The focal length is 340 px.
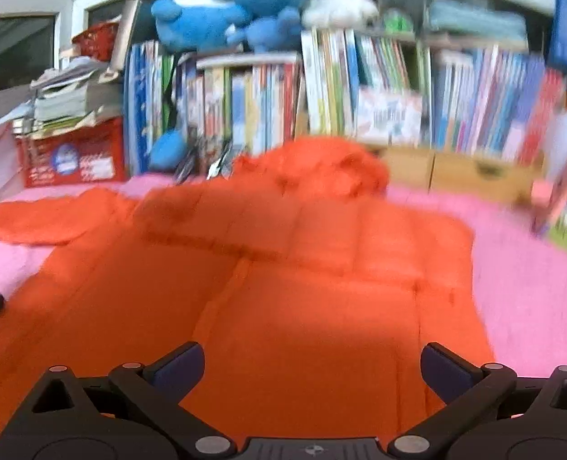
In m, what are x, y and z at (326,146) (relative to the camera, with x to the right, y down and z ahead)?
(0.070, -0.140, 0.554)

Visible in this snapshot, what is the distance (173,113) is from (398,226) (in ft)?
1.634

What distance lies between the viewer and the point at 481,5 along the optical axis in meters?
0.564

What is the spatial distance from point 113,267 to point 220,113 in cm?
42.7

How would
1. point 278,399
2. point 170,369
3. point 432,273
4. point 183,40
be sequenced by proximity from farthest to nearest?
point 183,40, point 432,273, point 278,399, point 170,369

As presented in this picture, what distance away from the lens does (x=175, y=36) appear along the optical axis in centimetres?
56.7

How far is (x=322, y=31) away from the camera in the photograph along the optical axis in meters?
0.572

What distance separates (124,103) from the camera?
603mm

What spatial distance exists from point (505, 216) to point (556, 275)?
0.591ft

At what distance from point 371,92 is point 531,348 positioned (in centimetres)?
46.8

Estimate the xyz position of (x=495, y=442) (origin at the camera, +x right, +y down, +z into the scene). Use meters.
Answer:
(0.040, 0.039, 0.045)

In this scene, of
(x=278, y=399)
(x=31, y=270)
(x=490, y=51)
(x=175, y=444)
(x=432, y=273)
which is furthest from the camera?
(x=490, y=51)

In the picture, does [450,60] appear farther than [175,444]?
Yes

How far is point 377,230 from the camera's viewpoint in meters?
0.347

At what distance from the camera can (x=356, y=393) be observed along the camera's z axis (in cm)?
17.6

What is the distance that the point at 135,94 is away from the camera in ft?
1.984

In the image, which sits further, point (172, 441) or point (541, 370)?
point (541, 370)

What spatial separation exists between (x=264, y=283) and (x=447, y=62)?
0.515m

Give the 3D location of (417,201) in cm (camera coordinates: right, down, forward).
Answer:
(22.1, -5.0, 53.6)

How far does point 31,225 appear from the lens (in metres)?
0.416

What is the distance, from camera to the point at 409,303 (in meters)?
0.255

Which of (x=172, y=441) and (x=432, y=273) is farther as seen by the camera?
(x=432, y=273)

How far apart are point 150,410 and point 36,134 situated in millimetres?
769
